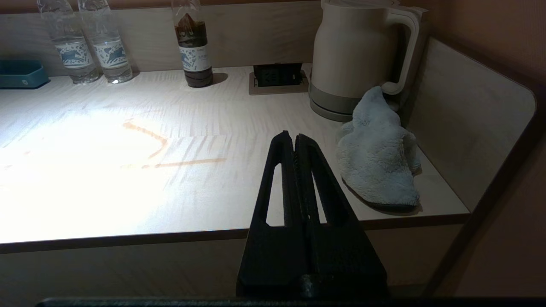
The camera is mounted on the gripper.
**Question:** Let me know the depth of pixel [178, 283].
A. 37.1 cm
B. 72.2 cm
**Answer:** A.

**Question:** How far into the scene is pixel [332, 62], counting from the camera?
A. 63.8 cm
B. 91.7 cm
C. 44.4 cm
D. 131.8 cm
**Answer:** C.

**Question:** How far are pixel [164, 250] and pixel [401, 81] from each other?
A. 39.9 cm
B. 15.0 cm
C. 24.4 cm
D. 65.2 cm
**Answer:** A.

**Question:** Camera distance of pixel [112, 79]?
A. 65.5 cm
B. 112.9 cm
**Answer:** A.

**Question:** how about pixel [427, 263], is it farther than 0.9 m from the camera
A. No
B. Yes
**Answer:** A.

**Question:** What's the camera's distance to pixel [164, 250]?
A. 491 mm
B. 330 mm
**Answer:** B.

